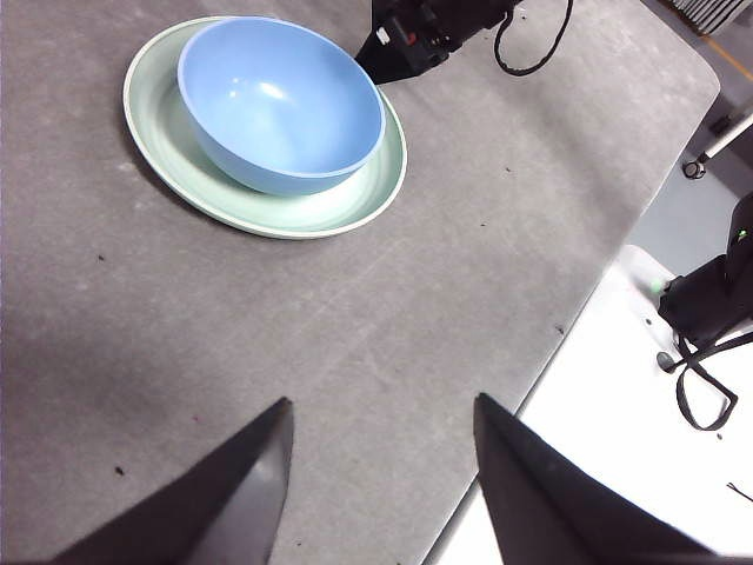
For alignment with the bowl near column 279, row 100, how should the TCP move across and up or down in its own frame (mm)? left 84 millimetres / up 58 millimetres
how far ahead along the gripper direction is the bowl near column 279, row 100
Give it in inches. about 13.4 inches
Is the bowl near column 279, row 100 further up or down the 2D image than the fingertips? up
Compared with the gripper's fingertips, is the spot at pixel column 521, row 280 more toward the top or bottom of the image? top
